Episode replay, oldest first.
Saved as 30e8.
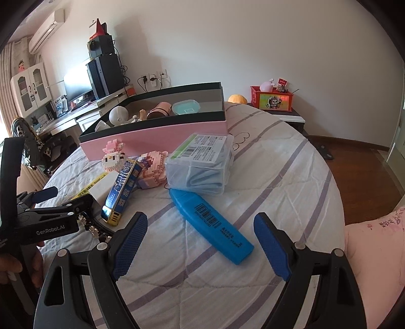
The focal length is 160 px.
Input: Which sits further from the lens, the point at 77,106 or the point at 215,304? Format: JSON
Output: {"value": "point at 77,106"}
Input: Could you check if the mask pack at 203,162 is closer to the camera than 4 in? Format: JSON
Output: {"value": false}
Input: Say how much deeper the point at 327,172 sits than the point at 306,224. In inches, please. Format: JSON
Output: {"value_in": 1.7}
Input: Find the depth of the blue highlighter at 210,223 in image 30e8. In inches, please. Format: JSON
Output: {"value_in": 5.0}
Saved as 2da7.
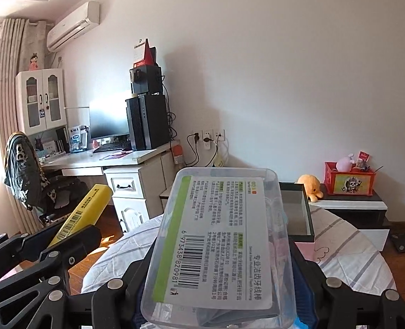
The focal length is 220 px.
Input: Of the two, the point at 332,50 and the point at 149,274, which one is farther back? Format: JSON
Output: {"value": "point at 332,50"}
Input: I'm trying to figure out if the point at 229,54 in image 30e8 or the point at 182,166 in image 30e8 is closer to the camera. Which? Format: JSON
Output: {"value": "point at 182,166 in image 30e8"}
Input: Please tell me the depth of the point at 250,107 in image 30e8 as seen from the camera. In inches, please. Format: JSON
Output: {"value_in": 13.5}
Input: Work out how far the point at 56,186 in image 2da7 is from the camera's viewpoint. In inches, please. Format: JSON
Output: {"value_in": 60.5}
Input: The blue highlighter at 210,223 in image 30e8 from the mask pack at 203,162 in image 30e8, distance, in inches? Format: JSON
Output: {"value_in": 2.1}
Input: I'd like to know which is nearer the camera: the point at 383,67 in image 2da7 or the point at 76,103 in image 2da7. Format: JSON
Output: {"value": "point at 383,67 in image 2da7"}
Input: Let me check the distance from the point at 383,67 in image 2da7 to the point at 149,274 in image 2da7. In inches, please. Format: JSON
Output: {"value_in": 69.8}
